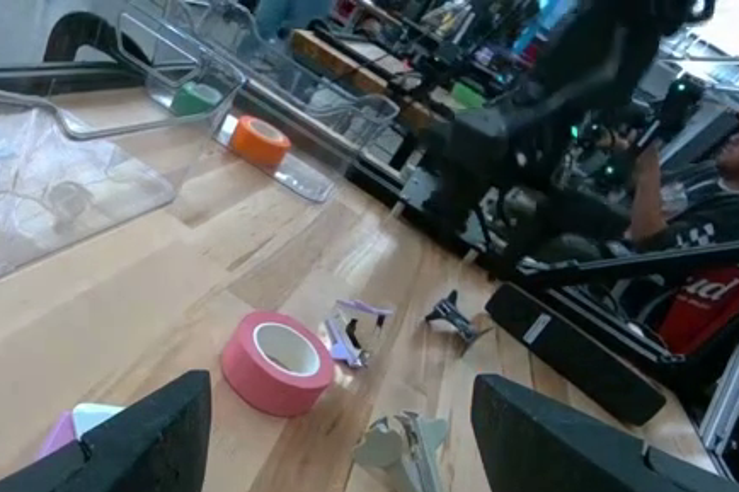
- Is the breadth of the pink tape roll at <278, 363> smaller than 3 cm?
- No.
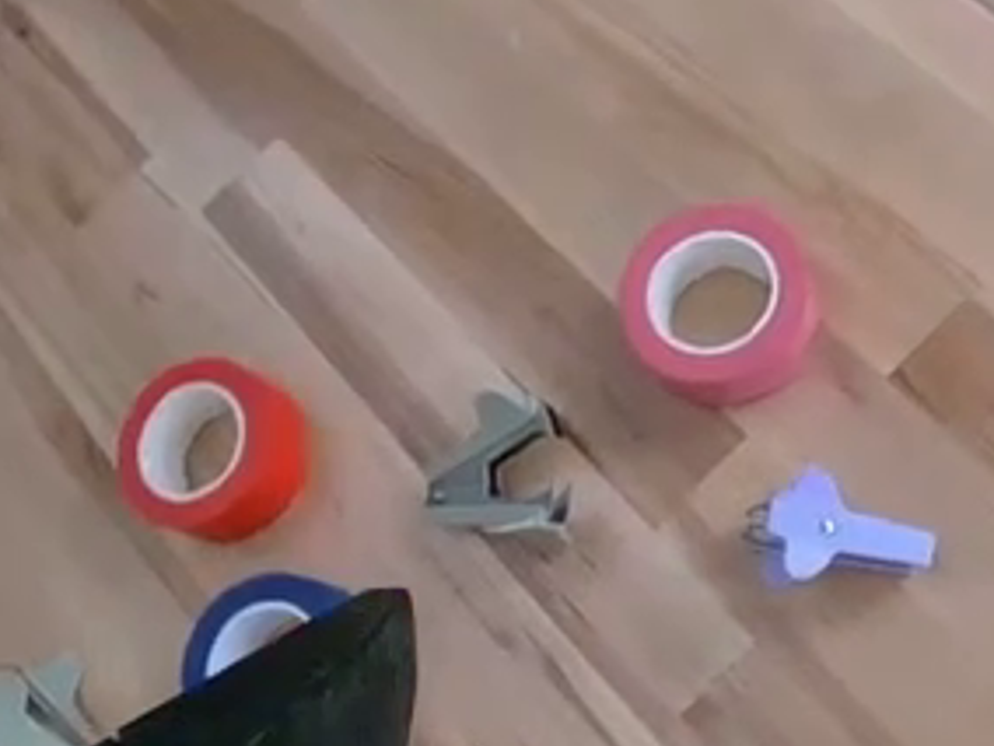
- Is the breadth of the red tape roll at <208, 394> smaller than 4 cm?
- No.
